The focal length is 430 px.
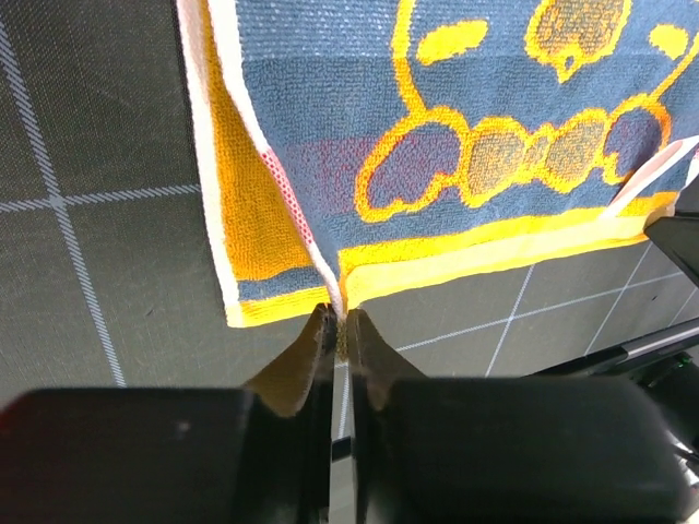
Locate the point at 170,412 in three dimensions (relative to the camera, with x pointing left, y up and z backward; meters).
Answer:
(0.014, -0.011, -0.033)

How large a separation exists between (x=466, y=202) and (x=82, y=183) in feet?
0.454

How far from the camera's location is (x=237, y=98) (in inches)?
4.79

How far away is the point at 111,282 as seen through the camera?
14.8 cm

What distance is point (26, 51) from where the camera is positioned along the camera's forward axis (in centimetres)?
10.5

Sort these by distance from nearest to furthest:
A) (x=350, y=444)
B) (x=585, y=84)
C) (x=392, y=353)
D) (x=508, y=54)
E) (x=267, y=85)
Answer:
(x=392, y=353), (x=267, y=85), (x=508, y=54), (x=585, y=84), (x=350, y=444)

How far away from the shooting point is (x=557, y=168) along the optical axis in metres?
0.186

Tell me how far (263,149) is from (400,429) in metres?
0.111

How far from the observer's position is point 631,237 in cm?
24.5

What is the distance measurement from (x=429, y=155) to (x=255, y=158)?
0.063m

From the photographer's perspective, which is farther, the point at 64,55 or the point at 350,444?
the point at 350,444

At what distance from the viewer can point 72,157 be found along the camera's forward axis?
12.2 centimetres

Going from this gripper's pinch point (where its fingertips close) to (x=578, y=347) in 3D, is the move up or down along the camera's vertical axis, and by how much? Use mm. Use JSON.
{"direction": "down", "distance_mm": 47}

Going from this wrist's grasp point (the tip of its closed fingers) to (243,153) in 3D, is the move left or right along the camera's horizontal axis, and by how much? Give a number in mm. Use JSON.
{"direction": "left", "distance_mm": 30}

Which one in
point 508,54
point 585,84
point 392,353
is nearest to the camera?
point 392,353

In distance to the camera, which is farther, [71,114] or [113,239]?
[113,239]

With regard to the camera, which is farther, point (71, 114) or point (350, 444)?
point (350, 444)

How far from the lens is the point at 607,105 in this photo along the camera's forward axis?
17.8 cm

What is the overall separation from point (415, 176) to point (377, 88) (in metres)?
0.038

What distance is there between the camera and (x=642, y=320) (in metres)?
0.350

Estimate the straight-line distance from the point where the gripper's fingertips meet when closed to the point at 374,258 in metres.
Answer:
0.038

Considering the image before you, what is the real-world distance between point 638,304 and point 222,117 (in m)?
0.338

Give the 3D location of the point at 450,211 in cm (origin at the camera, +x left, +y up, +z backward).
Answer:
(-4.1, 2.2, -17.7)

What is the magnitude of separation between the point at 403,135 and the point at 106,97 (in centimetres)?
9.1

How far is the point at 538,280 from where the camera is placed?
0.831 ft

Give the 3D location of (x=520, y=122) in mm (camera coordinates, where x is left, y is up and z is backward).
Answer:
(-65, 55, -164)

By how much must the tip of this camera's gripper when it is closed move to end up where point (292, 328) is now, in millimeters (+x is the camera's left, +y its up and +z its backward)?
(23, -11, -47)
